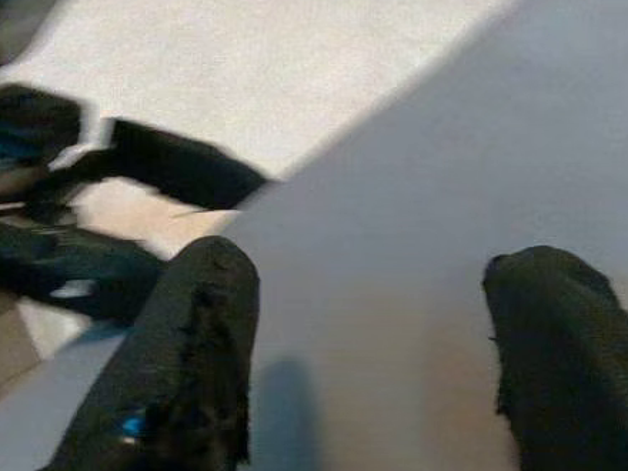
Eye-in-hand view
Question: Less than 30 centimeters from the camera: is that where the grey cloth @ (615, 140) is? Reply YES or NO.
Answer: YES

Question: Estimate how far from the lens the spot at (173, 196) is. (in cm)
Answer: 24.4 centimeters

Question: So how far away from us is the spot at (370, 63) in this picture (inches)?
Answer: 18.4 inches

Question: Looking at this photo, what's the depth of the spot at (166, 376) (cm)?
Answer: 6.3 centimeters

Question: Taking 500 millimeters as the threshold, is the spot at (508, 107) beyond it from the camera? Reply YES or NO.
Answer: NO

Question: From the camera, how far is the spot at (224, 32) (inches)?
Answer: 21.8 inches

